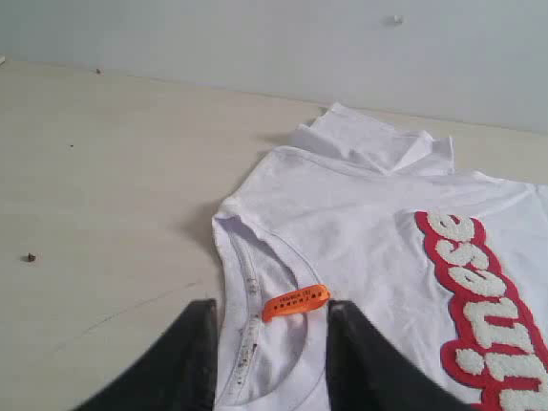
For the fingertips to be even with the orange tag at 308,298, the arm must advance 19 centimetres.
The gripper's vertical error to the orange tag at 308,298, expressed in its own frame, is 11 centimetres down.
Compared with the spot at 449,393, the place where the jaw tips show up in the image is higher.
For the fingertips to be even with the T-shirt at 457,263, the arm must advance 27 centimetres.
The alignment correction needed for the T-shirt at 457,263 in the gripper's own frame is 16 centimetres to the right and 12 centimetres down.
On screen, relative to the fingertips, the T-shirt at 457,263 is higher.
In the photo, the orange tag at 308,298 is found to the right of the gripper.
